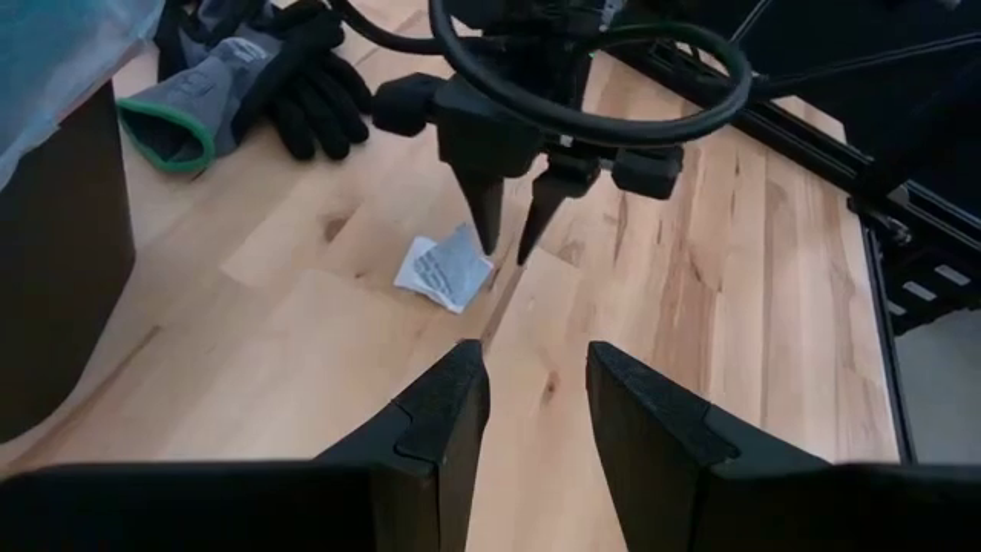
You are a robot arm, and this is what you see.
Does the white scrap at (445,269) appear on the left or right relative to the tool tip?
left
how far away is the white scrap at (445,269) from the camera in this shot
around 36.0 cm
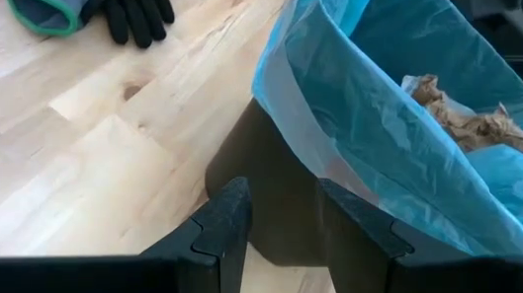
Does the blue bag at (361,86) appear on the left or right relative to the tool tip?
right
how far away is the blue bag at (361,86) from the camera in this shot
around 15.0 cm
